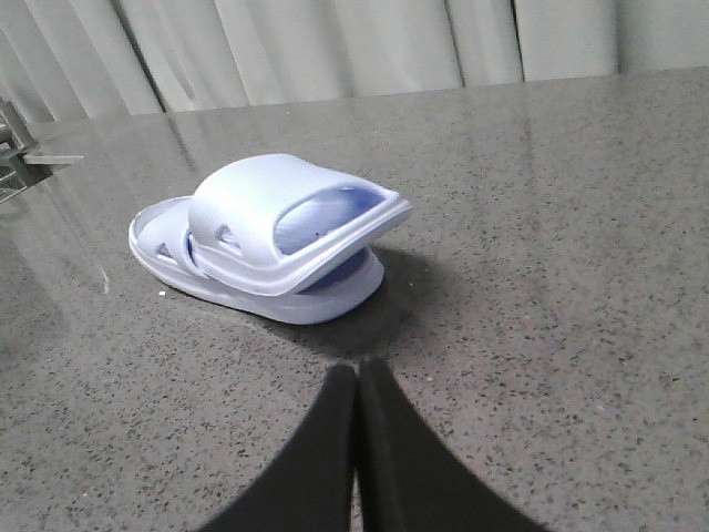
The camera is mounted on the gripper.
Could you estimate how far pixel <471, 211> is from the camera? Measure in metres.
Somewhere near 0.405 metres.
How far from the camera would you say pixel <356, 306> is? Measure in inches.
Around 13.1 inches.
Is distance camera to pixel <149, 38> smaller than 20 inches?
no
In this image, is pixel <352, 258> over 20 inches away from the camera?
no
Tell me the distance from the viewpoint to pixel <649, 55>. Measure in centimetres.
Estimated at 53.9 centimetres.
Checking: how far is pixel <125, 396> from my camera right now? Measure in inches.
Somewhere near 13.1 inches.
